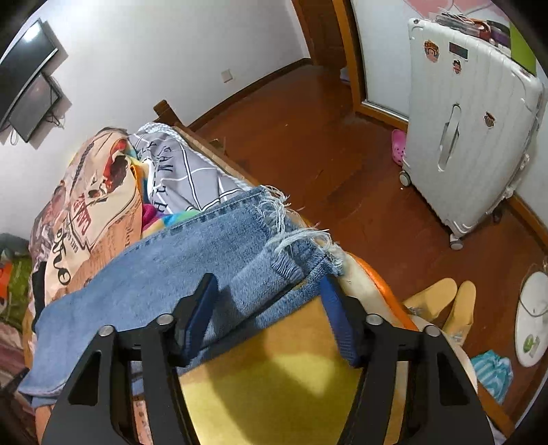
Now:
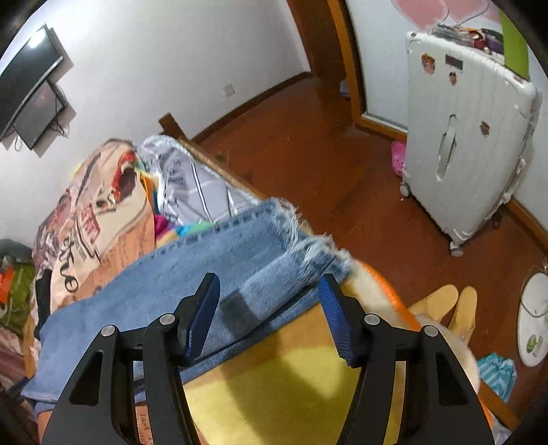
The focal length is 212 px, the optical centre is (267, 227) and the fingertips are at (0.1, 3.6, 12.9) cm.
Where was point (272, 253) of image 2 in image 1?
[257, 246]
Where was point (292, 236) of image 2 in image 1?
[278, 227]
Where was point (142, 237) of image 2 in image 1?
[130, 227]
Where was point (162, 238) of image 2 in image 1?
[148, 227]
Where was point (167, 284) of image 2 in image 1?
[149, 276]
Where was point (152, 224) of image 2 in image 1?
[140, 214]
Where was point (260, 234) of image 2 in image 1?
[243, 225]
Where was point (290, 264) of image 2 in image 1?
[274, 259]
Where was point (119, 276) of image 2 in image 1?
[106, 267]
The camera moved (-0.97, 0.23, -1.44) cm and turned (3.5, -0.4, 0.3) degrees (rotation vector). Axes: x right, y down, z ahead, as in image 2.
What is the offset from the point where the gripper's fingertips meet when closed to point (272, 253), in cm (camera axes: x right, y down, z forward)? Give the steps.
In image 1: (257, 246)
Lens distortion: small
Without the rotation = (257, 246) rotated by (-3.5, 0.4, -0.3) degrees = (259, 259)
Shift in x = 259 - 272 = -13 px
Pixels from centre = 259 - 267 = -8 px
Depth = (focal length · move right - pixels from centre · move ahead) / shift = (212 · (-0.97) - (-8) · (-1.44)) / (-13) = (-205.64 - 11.52) / (-13) = -217.16 / (-13) = 16.7 cm
Right of the camera = (x - centre x) · depth / focal length = (272 - 267) · 16.7 / 212 = 0.4 cm
Down from the camera = (y - centre y) · depth / focal length = (253 - 227) · 16.7 / 212 = 2.0 cm
Offset = (right, down, depth) - fingertips = (0.4, 2.0, 16.7) - (0.1, 3.6, 12.9) = (0.3, -1.6, 3.8) cm
Between the fingers? no
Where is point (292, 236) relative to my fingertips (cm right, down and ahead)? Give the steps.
In image 1: (278, 227)
Lens distortion: small
Without the rotation = (278, 227) rotated by (-3.5, 0.4, -0.3) degrees = (280, 240)
Shift in x = 280 - 292 = -12 px
Pixels from centre = 280 - 267 = 13 px
Depth = (focal length · move right - pixels from centre · move ahead) / shift = (212 · (-0.97) - 13 · (-1.44)) / (-12) = (-205.64 - (-18.72)) / (-12) = -186.92 / (-12) = 15.6 cm
Right of the camera = (x - centre x) · depth / focal length = (292 - 267) · 15.6 / 212 = 1.8 cm
Down from the camera = (y - centre y) · depth / focal length = (236 - 227) · 15.6 / 212 = 0.7 cm
Offset = (right, down, depth) - fingertips = (1.8, 0.7, 15.6) - (0.1, 3.6, 12.9) = (1.7, -2.9, 2.7) cm
Between the fingers? no
